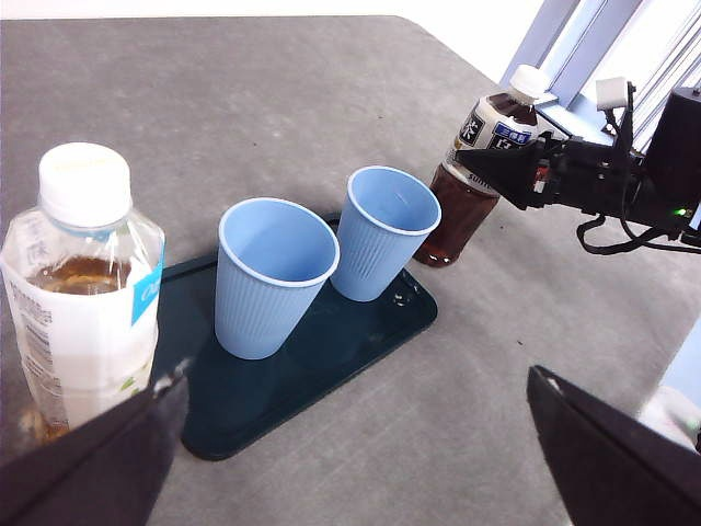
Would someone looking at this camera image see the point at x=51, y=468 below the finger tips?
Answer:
Yes.
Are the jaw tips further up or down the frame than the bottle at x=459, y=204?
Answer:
Down.
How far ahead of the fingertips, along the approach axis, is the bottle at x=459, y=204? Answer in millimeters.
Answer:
380 millimeters.
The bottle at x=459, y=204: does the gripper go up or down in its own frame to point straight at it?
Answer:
Down.
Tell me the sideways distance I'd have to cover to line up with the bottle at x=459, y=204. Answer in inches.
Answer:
Right: 3.9 inches.
